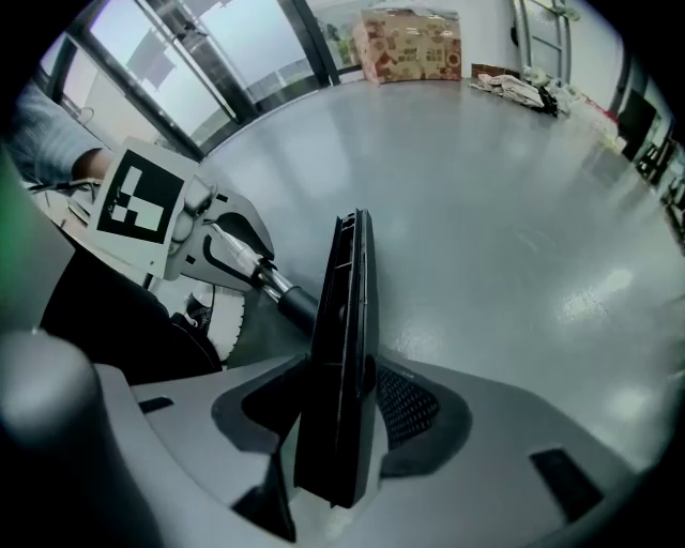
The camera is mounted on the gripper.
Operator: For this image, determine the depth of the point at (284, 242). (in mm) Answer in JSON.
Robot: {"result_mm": 260}
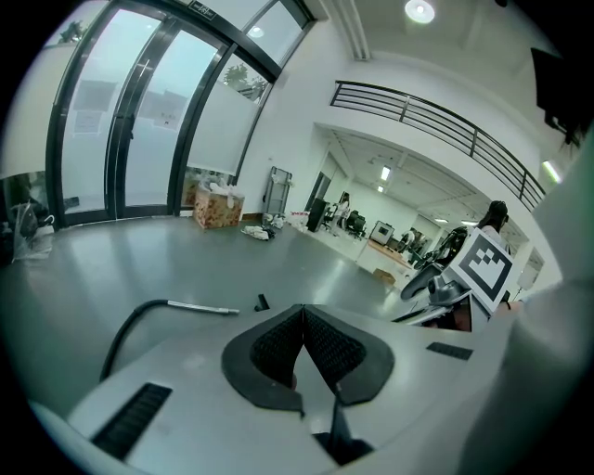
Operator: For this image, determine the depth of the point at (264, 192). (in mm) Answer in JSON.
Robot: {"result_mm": 2441}
